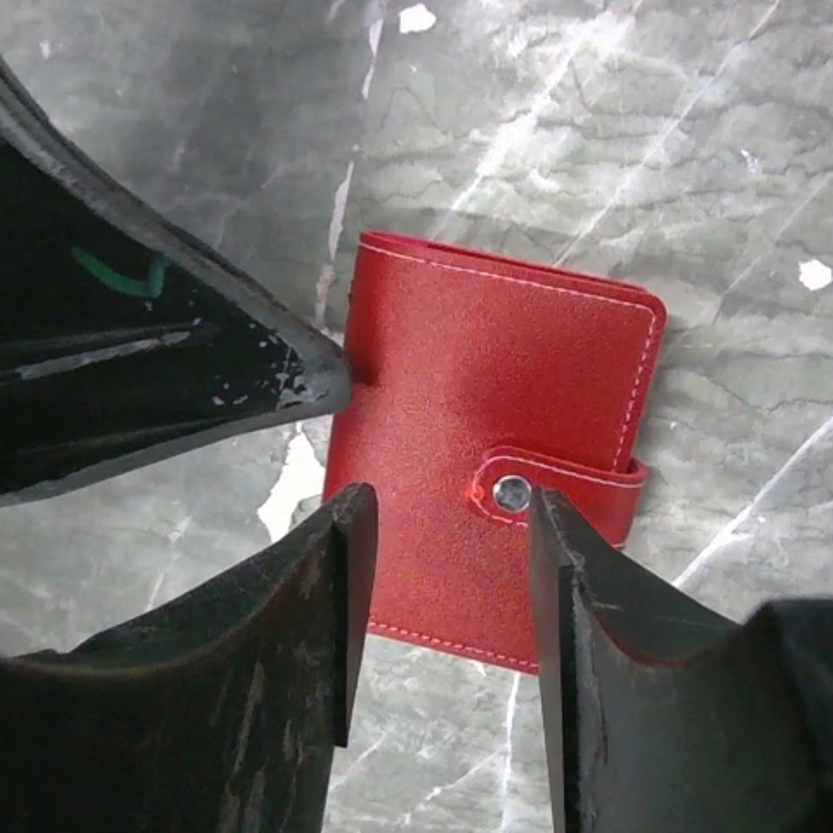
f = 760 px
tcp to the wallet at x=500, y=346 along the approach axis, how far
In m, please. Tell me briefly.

Estimated 0.046 m.

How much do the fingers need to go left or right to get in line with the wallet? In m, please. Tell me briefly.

From here, 0.010 m right.

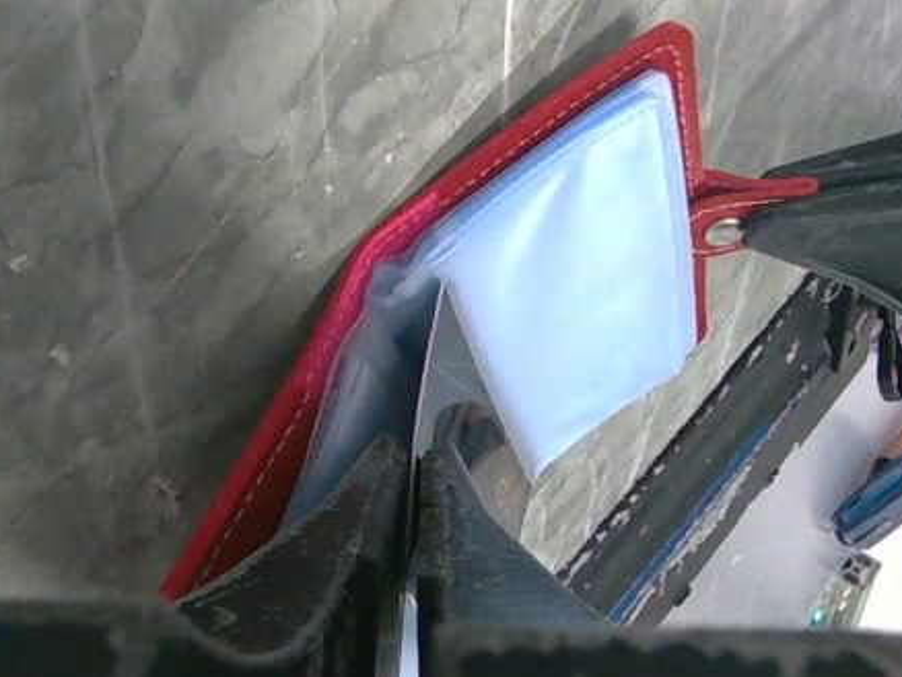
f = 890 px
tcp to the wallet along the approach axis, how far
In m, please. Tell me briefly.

Estimated 0.046 m.

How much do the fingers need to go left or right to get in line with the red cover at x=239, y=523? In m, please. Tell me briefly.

From here, 0.029 m left.

